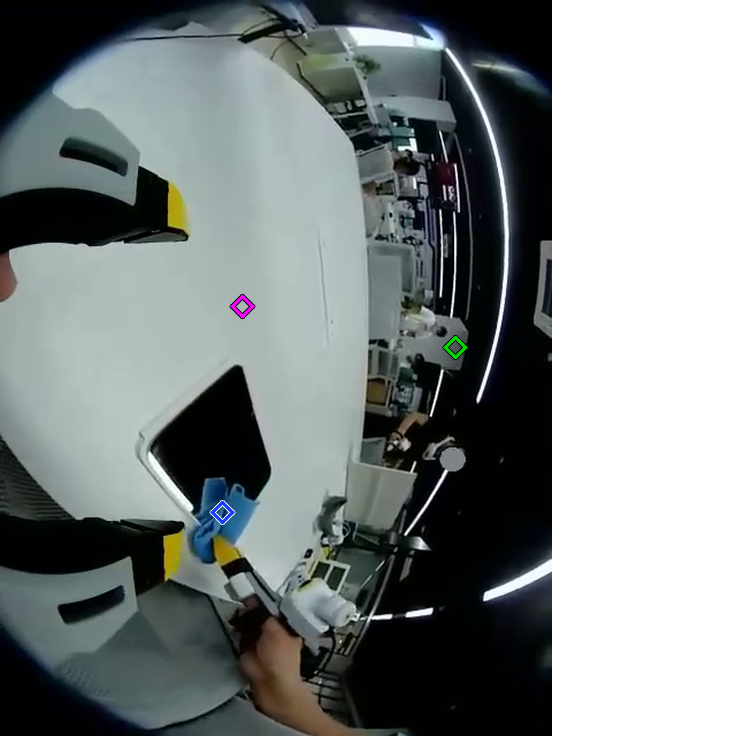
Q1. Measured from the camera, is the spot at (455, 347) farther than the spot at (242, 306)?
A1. yes

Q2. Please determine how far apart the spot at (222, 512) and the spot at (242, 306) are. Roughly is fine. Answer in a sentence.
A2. The actual distance between the spot at (222, 512) and the spot at (242, 306) is close to 11 in.

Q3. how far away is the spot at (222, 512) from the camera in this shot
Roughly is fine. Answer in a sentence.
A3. The spot at (222, 512) sits 11 in from the camera.

